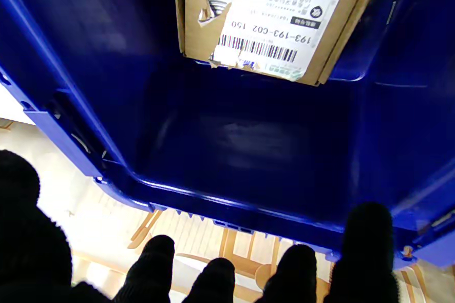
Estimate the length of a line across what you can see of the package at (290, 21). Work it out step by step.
True span ≈ 11.3 cm
Endpoints: (177, 21), (357, 21)
Span in pixels = 357 - 177 = 180 px
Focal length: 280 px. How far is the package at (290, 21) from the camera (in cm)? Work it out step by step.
Depth = focal length * true span / span in pixels = 280 * 11.3 / 180 = 17.6 cm
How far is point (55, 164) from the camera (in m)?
0.528
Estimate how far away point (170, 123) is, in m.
0.231
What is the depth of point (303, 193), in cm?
19.0
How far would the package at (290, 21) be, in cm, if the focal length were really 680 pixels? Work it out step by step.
Depth = focal length * true span / span in pixels = 680 * 11.3 / 180 = 42.7 cm
